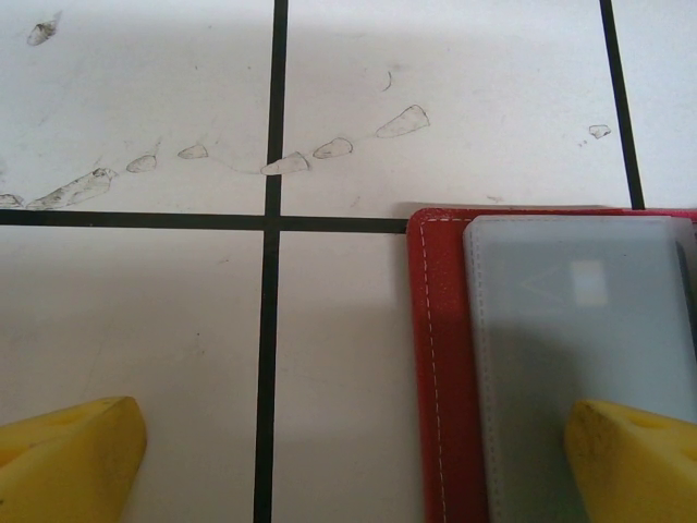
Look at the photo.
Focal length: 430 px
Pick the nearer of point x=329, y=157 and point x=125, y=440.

point x=125, y=440

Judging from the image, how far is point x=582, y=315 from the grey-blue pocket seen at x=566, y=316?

around 4 millimeters

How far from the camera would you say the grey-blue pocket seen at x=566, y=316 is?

around 100 millimeters

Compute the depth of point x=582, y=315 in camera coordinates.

around 101 millimeters

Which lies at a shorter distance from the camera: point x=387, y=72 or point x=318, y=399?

point x=318, y=399

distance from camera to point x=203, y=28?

around 118 millimeters

